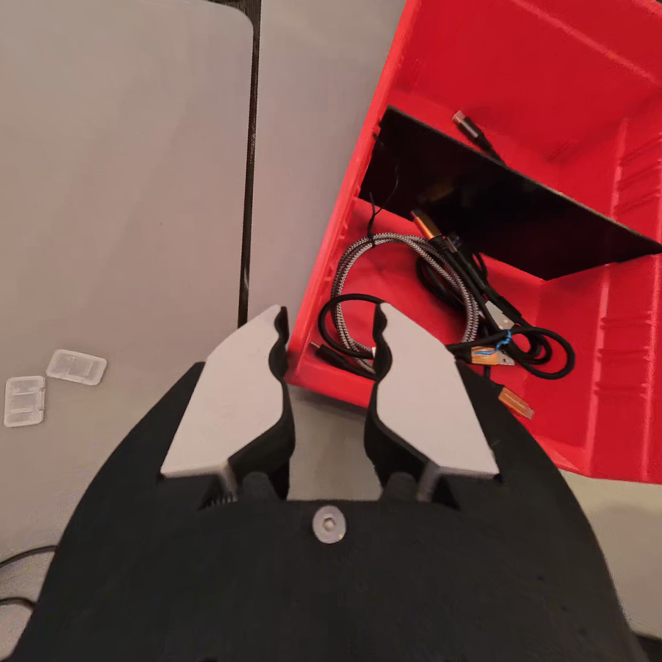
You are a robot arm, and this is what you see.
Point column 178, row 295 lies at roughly 24.4 cm from the camera.
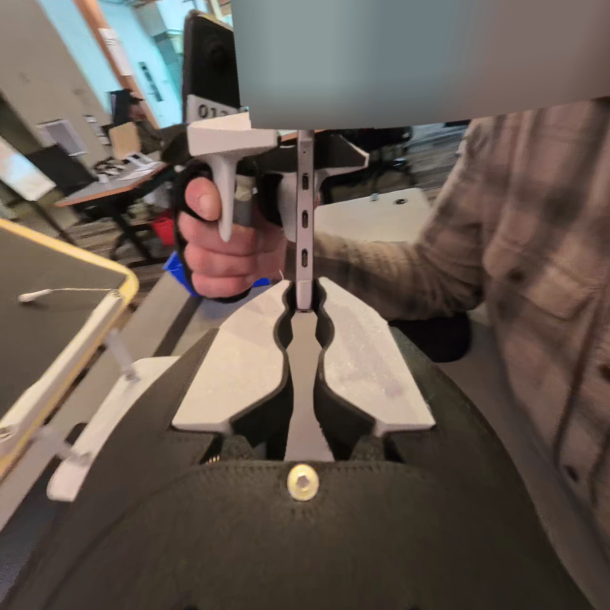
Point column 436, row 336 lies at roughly 38.0 cm from the camera.
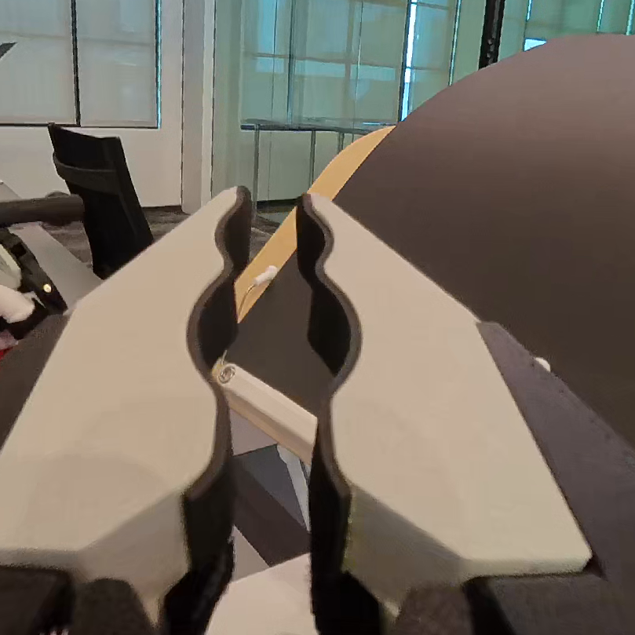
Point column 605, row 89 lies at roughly 42.1 cm from the camera.
